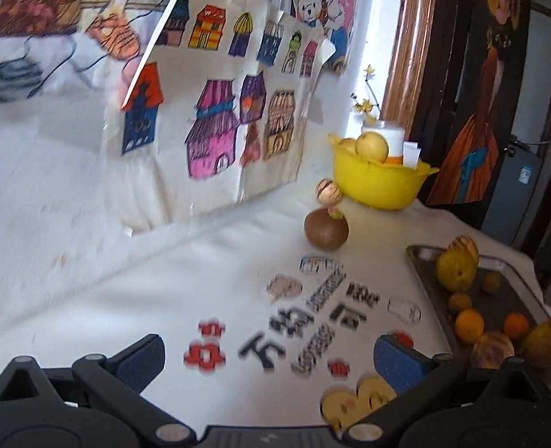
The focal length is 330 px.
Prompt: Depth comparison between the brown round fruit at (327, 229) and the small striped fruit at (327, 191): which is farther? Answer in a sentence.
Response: Checking the brown round fruit at (327, 229) against the small striped fruit at (327, 191), the farther from the camera turns out to be the small striped fruit.

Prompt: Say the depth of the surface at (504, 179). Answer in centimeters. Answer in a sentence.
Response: In camera coordinates, the surface at (504, 179) has a depth of 158.1 centimeters.

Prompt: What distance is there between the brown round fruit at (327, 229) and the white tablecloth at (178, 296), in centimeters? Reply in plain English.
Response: Straight-line distance, the brown round fruit at (327, 229) to the white tablecloth at (178, 296): 20.4 centimeters.

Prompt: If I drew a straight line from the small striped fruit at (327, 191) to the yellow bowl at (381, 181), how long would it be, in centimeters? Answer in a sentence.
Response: The distance of the small striped fruit at (327, 191) from the yellow bowl at (381, 181) is about 9.7 centimeters.

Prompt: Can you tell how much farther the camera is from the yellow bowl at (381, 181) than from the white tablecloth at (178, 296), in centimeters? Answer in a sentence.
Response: The difference in camera distance, the yellow bowl at (381, 181) minus the white tablecloth at (178, 296), is 25.8 centimeters.

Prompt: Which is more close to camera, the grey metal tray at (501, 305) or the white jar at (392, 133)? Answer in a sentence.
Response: Of the two, the grey metal tray at (501, 305) and the white jar at (392, 133), the one nearest the camera is the grey metal tray.

